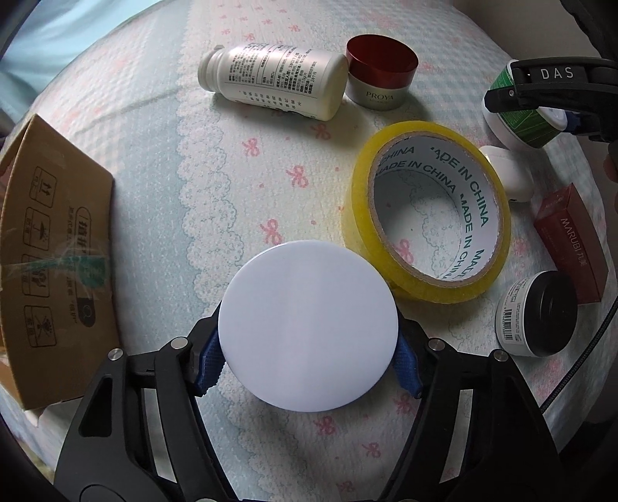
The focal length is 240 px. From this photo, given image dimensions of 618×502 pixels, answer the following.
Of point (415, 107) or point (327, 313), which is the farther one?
point (415, 107)

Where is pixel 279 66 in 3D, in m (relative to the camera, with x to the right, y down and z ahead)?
(-0.018, -0.099, 0.112)

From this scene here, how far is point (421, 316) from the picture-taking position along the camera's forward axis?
0.379 ft

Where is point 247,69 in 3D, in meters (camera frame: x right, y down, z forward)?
(-0.038, -0.103, 0.117)

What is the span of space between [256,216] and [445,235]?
113 millimetres

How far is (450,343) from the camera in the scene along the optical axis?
11.0 cm

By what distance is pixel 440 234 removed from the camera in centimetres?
12.7

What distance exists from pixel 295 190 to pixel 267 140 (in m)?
0.041

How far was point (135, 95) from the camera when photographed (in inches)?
6.31

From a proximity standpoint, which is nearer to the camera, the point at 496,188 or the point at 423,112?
the point at 496,188

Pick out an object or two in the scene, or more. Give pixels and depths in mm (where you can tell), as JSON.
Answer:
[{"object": "round white jar", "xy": [308, 326], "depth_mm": 79}, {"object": "small black-lidded jar", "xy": [537, 313]}, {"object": "red Marubi box", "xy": [572, 239]}, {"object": "cardboard box", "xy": [54, 251]}, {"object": "yellow tape roll", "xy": [425, 212], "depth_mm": 130}, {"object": "white earbud case", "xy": [510, 173]}]

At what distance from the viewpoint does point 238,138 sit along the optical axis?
144 mm

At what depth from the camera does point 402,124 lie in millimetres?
106

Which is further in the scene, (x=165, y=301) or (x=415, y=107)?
(x=415, y=107)

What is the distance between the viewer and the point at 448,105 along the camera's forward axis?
148 millimetres

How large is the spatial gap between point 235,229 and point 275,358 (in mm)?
78

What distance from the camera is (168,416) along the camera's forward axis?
39mm

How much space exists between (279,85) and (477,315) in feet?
0.599
